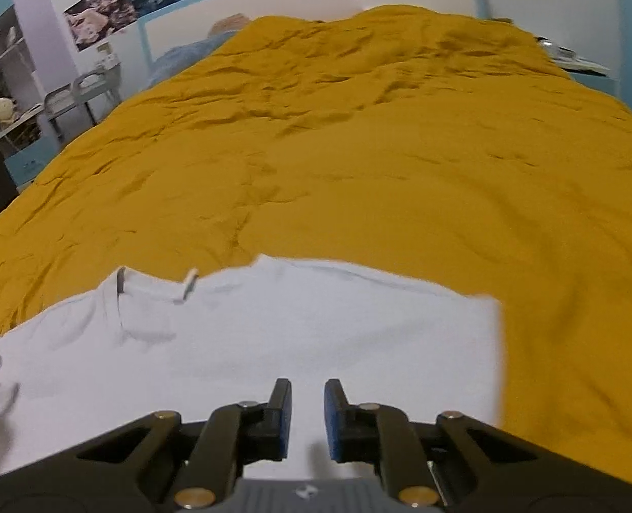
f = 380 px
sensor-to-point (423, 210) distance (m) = 0.336
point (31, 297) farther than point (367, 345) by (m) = 0.150
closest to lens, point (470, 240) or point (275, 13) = point (470, 240)
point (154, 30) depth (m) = 1.530
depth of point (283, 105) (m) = 0.798
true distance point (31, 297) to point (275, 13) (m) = 1.522
